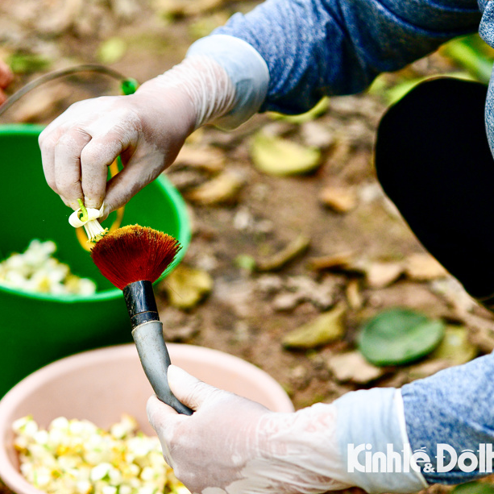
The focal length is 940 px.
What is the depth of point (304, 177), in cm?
117.2
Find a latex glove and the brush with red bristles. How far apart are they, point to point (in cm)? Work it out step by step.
Latex glove: pixel (130, 133), depth ~ 70.5 cm
Brush with red bristles: pixel (135, 282), depth ~ 68.3 cm
Difference in the image plane ~ 11.1 cm
Depth difference = 70.5 - 68.3 = 2.2 cm
Total distance = sqrt(difference in the image plane**2 + depth difference**2) = sqrt(11.1**2 + 2.2**2) = 11.3 cm
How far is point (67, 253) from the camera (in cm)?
97.1
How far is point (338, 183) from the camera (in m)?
1.16
